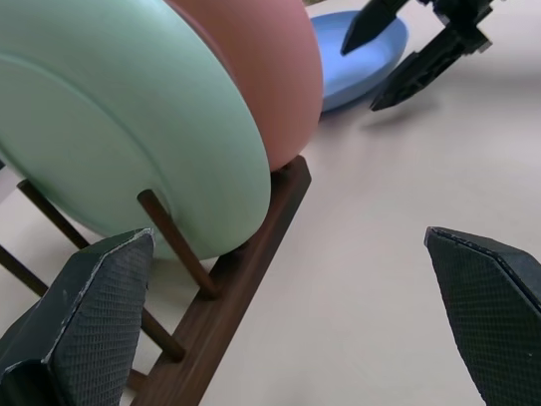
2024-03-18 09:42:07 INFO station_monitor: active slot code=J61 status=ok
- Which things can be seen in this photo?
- A green plate, a pink plate, a blue plate, a dark brown wooden rack, and black robot gripper parts on a white surface.
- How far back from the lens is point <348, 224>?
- Close to 250 mm.
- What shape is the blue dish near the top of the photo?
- Round
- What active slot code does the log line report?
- J61
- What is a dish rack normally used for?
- It is used to hold dishes upright while they dry or are stored.
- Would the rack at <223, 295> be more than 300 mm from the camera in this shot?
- no
